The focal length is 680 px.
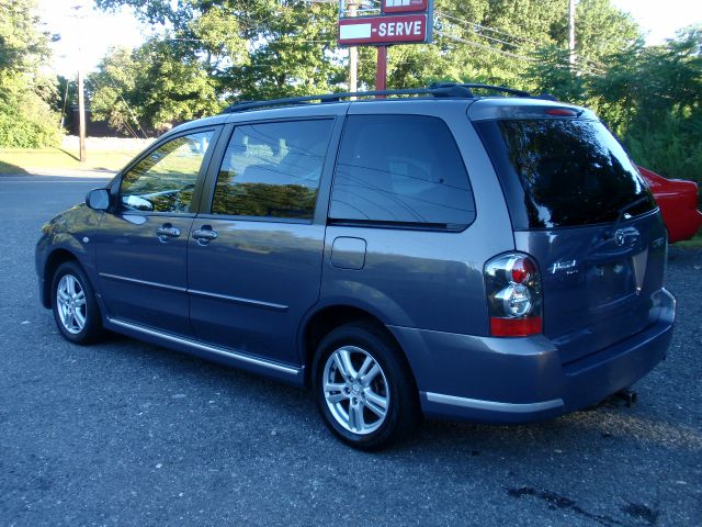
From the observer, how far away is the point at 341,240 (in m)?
3.64

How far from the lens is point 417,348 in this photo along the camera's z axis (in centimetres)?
334

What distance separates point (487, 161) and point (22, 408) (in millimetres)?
3230

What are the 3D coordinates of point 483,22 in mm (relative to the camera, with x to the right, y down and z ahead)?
(8823, -16072, 45500)

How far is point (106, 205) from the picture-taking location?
511cm

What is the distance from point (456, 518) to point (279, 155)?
2.30 meters

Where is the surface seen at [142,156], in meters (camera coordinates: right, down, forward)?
(-1.58, -0.81, 5.14)

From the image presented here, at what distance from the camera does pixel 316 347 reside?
396cm

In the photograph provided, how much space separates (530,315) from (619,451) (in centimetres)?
116

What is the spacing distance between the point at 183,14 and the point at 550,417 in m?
36.4

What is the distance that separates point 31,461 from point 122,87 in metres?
41.8

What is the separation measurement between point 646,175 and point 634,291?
16.2 ft

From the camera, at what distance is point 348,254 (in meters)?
3.59

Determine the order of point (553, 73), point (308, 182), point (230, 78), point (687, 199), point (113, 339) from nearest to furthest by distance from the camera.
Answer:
1. point (308, 182)
2. point (113, 339)
3. point (687, 199)
4. point (553, 73)
5. point (230, 78)

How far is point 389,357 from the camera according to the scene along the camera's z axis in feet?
11.4

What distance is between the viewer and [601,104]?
13.4 m

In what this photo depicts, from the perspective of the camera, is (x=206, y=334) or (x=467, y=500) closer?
(x=467, y=500)

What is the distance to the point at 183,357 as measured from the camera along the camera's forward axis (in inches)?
212

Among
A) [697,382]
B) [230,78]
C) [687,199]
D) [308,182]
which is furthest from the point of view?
[230,78]

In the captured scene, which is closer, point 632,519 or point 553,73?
point 632,519

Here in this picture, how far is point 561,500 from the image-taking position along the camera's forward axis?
3203mm

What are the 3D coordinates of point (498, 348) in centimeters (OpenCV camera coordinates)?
(67, 39, 309)

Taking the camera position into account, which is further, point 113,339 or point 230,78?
point 230,78
